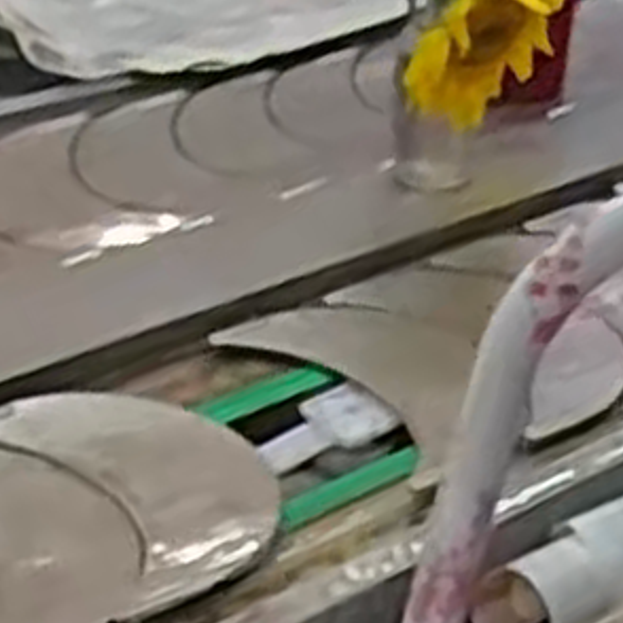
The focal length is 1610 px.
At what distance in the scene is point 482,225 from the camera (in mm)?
995

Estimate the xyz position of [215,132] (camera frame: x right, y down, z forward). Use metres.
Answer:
(-0.065, -0.122, 1.111)

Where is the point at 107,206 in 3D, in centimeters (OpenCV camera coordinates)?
(-12.8, -6.6, 102.8)

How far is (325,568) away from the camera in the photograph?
2.308 feet

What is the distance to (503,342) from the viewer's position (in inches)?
19.43

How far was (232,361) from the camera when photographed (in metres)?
0.87

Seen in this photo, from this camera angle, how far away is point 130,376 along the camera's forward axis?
846mm

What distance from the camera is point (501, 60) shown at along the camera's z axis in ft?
3.18

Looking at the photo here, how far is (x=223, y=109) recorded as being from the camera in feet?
3.75

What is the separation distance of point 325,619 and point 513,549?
0.10m

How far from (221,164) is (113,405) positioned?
29.6cm

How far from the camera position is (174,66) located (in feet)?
3.85

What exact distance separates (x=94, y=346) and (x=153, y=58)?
365mm

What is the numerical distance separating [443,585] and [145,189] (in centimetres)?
56.4

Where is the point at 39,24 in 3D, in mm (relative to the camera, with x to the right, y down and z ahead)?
(-207, -220, 1262)

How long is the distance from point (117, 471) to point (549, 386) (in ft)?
0.76

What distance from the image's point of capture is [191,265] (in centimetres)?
93.7
